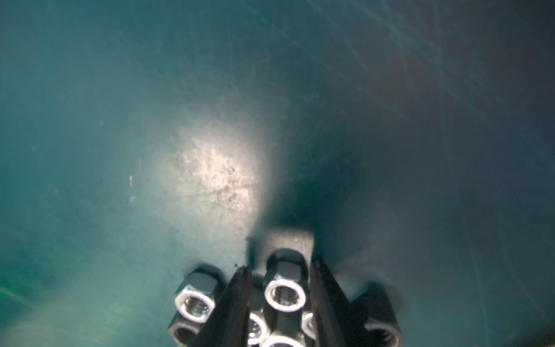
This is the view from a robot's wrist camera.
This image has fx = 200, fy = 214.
[request] Find the difference in distance from the camera, pixel x=101, y=208 versus pixel x=328, y=50. I need it in centimetres. A rough figure will do.
[reply] ~3 cm
[request] is pixel x=163, y=145 further away than 20 cm from cam
Answer yes or no.
[reply] no
[request] Roughly how far is pixel x=328, y=50 from pixel x=101, y=208 in the actual scene, in centimetres? A rough figure will do.
[reply] ~12 cm
[request] How far into the scene is pixel x=257, y=250, counting from the camera, in centimetres? A rough figure will do.
[reply] ~9 cm
[request] Pixel x=214, y=149 is how far from the camera, in centimetres? A rough figure will do.
[reply] ~8 cm
[request] What's the camera's distance to pixel x=175, y=145, in centimetres? A rough figure will do.
[reply] ~8 cm
